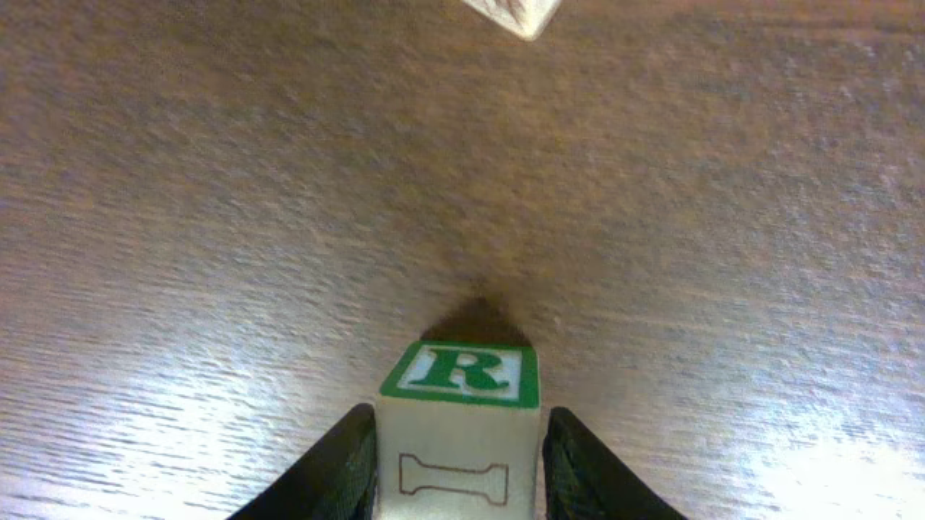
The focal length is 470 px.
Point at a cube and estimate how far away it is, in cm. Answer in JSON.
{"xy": [457, 402], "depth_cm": 8.2}
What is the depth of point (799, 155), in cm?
9.5
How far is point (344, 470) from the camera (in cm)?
6.9
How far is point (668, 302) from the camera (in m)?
0.104
